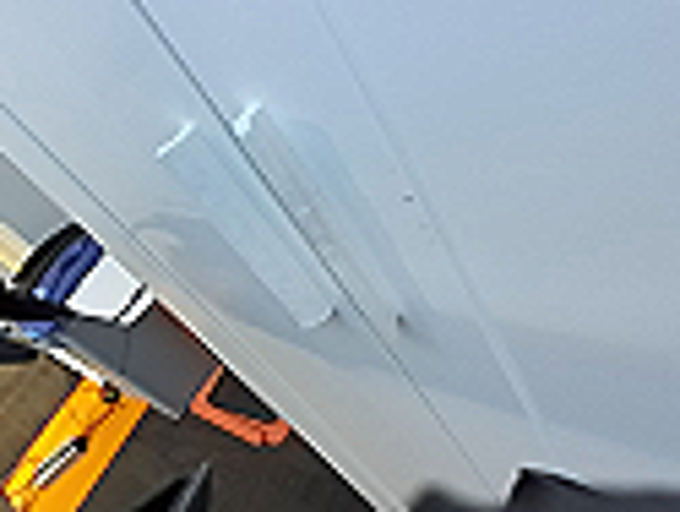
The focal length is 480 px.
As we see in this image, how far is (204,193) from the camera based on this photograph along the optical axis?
1.088 feet

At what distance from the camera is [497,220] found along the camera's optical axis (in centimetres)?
25.3

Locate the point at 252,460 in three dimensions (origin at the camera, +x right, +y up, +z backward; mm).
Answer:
(-259, -607, -1383)

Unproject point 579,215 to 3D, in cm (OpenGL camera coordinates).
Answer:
(10.6, 1.8, -22.7)

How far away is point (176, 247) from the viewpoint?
49.4 centimetres

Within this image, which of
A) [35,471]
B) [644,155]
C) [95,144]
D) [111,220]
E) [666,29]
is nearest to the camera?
[666,29]

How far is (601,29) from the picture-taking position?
164mm

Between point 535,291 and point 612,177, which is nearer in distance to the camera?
point 612,177

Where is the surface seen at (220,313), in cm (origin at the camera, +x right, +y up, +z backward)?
(-15.2, -7.3, -59.0)

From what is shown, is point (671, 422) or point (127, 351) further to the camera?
point (127, 351)

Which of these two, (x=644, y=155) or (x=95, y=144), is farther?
(x=95, y=144)

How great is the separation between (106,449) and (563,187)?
1.94 metres

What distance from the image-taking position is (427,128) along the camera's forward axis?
9.11 inches

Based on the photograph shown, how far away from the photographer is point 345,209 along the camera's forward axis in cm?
31.1

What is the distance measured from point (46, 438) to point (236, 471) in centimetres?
108.5

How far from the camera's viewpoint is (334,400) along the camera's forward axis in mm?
624

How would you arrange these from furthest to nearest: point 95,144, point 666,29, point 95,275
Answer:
point 95,275, point 95,144, point 666,29

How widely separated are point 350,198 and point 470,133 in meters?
0.10

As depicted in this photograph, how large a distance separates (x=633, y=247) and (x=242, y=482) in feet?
4.48

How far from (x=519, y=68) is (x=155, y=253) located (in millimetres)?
463

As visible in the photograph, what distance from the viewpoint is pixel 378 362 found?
466 mm

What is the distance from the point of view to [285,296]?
0.39 metres

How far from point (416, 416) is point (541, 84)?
413 mm
